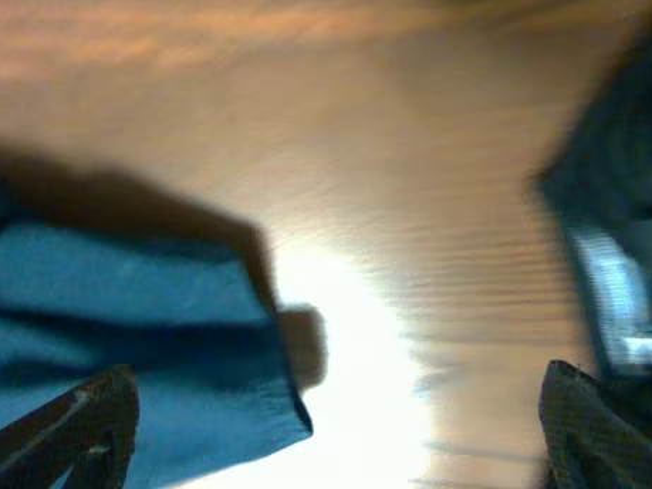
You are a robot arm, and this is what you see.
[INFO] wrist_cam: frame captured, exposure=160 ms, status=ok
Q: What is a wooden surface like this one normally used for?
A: Putting things on
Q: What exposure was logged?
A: The logged exposure was 160 ms.
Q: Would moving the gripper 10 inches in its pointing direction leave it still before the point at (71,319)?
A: no
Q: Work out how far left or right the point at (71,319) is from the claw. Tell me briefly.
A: Best guess: 6.1 inches left.
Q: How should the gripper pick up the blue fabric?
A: Pinch a raised fold or the loose corner gently and lift it slowly.
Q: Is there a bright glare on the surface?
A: Yes, near the bottom middle.
